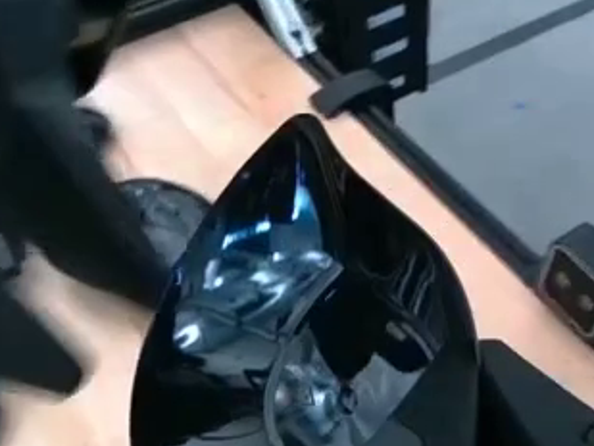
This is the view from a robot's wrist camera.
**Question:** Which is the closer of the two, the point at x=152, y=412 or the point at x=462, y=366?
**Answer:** The point at x=462, y=366

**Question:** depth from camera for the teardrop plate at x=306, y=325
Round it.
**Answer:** 13 centimetres

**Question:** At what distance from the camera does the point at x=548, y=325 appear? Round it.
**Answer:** 33 centimetres

